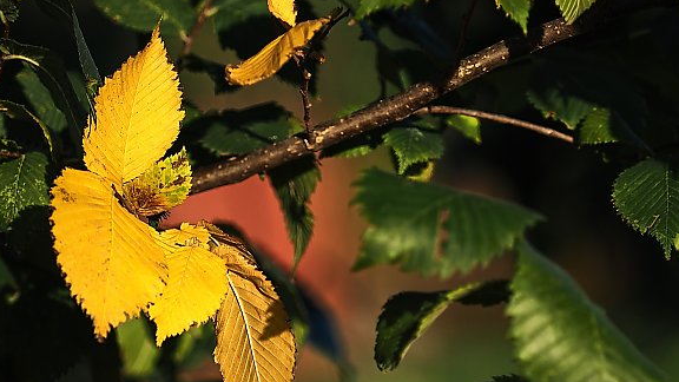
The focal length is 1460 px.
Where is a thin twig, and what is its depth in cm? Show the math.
Pixel: (498, 120)
Opposite edges: (422, 107), (574, 139)
Size in the image = sqrt((574 - 422)^2 + (139 - 107)^2) = 155 px
Real size ≈ 5.5 cm
Distance = focal length * real size / size in the image = 1460 * 5.5 / 155 = 51.8 cm
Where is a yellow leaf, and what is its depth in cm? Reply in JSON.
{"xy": [252, 340], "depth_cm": 48.3}
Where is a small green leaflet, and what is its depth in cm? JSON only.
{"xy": [578, 354], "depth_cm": 41.1}
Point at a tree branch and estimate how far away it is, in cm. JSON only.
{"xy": [460, 72], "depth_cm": 50.5}
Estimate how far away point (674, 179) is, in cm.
49.8
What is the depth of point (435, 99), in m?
0.52
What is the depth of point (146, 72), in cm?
48.2
